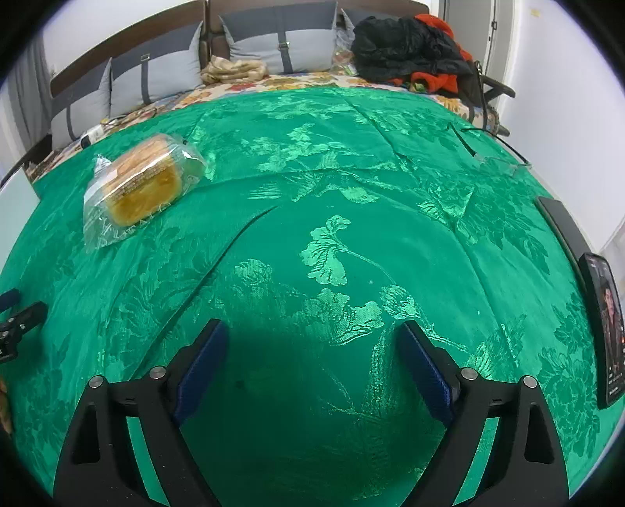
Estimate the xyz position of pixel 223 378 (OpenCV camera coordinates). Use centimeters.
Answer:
(-4.2, 5.8, 10.0)

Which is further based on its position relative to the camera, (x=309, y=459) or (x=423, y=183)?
(x=423, y=183)

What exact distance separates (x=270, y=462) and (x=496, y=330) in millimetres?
141

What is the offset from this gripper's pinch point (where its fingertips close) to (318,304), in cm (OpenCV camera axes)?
(0.3, -1.2, -0.5)

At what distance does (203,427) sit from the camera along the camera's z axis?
8.4cm

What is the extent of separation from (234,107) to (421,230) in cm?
36.2

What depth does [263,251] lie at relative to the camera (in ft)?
0.475

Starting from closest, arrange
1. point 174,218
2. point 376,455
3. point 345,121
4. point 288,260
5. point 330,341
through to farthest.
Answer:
point 376,455 < point 330,341 < point 288,260 < point 174,218 < point 345,121

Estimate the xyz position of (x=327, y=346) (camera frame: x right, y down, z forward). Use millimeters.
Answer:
(8, 42, 111)

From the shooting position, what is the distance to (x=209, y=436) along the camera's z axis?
8.2 centimetres

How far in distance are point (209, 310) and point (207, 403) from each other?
0.051 meters

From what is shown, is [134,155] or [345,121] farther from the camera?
[345,121]

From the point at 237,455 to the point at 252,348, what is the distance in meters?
0.055

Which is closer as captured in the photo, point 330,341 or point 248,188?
point 330,341

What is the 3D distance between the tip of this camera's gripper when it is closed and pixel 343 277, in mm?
32

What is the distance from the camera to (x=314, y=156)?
214 mm

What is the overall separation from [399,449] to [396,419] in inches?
0.62

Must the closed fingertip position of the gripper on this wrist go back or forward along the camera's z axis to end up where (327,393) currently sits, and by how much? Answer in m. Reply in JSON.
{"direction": "back", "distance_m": 0.032}

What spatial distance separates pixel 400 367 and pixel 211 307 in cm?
10.3

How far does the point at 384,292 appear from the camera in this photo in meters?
0.127

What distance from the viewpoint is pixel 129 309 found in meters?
0.119

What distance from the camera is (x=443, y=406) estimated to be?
0.057 meters

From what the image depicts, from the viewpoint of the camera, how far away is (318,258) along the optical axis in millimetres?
142

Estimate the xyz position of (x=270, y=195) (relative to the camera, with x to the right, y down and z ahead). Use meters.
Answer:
(-0.030, -0.048, 0.177)

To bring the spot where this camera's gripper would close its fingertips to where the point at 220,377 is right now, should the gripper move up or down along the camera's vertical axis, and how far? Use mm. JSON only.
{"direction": "down", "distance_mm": 21}

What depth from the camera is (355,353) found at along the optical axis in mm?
108

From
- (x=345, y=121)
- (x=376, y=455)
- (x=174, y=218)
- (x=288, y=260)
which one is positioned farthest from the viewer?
(x=345, y=121)
